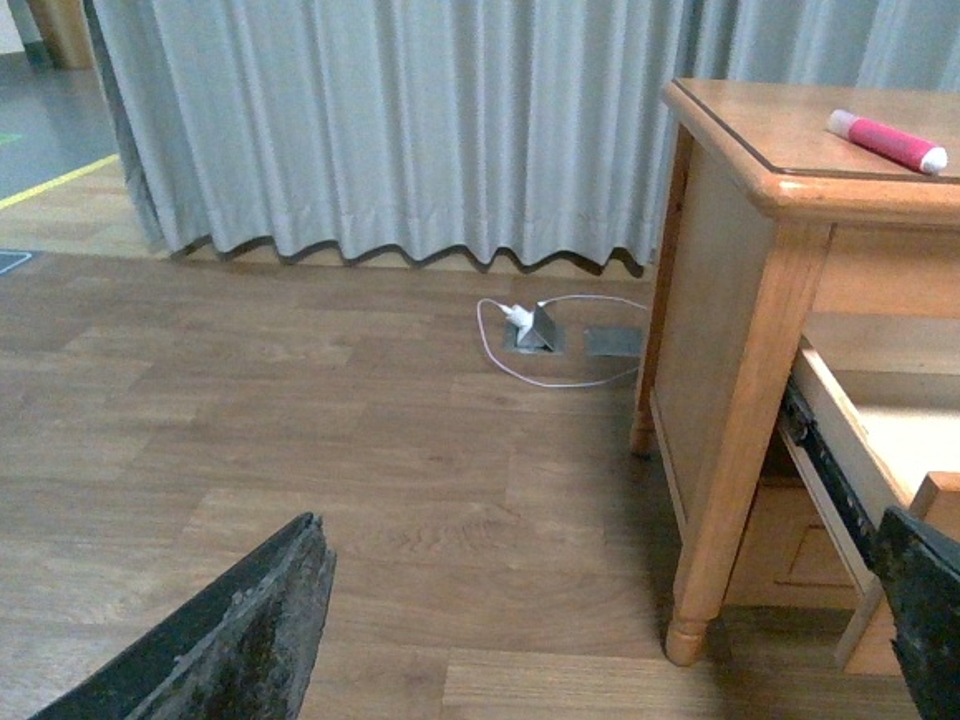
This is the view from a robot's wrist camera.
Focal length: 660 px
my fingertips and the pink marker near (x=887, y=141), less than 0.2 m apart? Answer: no
